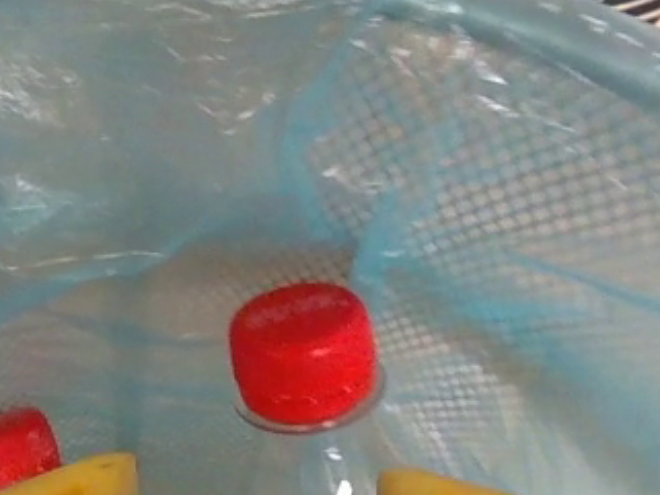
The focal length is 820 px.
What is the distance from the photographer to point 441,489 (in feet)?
0.28

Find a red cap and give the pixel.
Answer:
[301,348]

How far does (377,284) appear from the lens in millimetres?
177

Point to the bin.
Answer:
(200, 120)

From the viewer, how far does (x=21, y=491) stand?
0.261 ft

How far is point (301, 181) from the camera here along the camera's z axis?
0.17 m
